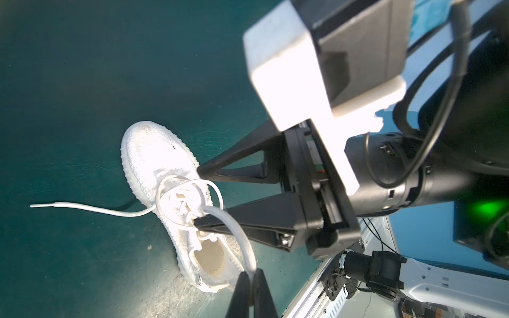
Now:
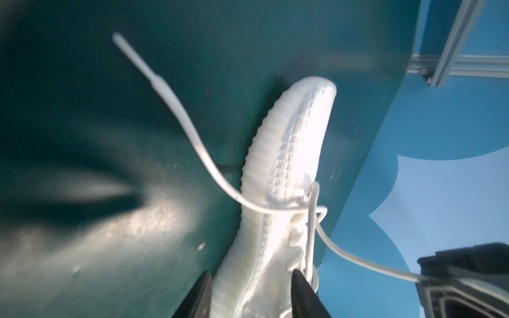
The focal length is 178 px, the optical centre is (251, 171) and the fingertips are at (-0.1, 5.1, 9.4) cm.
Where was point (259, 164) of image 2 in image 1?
[137, 190]
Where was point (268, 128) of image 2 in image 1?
[126, 172]
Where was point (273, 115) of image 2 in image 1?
[123, 165]
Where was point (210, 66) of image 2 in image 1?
[74, 179]
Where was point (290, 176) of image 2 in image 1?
[145, 185]
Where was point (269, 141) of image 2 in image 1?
[129, 177]
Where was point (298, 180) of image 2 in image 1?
[150, 184]
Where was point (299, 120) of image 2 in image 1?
[130, 158]
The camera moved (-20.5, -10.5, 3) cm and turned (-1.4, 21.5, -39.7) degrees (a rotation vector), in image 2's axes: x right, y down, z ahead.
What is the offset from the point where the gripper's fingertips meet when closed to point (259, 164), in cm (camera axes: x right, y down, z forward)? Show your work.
Same point in image 1: (137, 190)
Lens distortion: small
Without the rotation = (137, 190) rotated by (1.4, -21.5, 39.7) degrees = (36, 54)
Shift in x = 36 − 259 = -223 px
Pixels from centre = 36 − 251 = -215 px
Depth = (focal length × move right − pixels from centre × move ahead) ÷ shift = (178 × (-20.5) − (-215) × 3) ÷ (-223) = (-3649 − (-645)) ÷ (-223) = -3004 ÷ (-223) = 13.5 cm
Right of the camera = (x − centre x) × depth ÷ focal length = (259 − 251) × 13.5 ÷ 178 = 0.6 cm
Down from the camera = (y − centre y) × depth ÷ focal length = (164 − 171) × 13.5 ÷ 178 = -0.5 cm
Offset = (right, down, depth) − fingertips = (0.6, -0.5, 13.5) − (-0.1, 5.1, 9.4) = (0.7, -5.6, 4.1) cm
Between the fingers? no
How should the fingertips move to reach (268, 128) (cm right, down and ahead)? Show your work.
Same point in image 1: (126, 172)
Lens distortion: small
Without the rotation = (126, 172) rotated by (1.4, -21.5, 39.7) degrees = (37, 22)
Shift in x = 37 − 268 = -231 px
Pixels from centre = 37 − 251 = -214 px
Depth = (focal length × move right − pixels from centre × move ahead) ÷ shift = (178 × (-20.5) − (-214) × 3) ÷ (-231) = (-3649 − (-642)) ÷ (-231) = -3007 ÷ (-231) = 13.0 cm
Right of the camera ≈ 1.3 cm
Down from the camera ≈ -2.9 cm
Offset = (right, down, depth) − fingertips = (1.3, -2.9, 13.0) − (-0.1, 5.1, 9.4) = (1.4, -8.0, 3.6) cm
Between the fingers? no
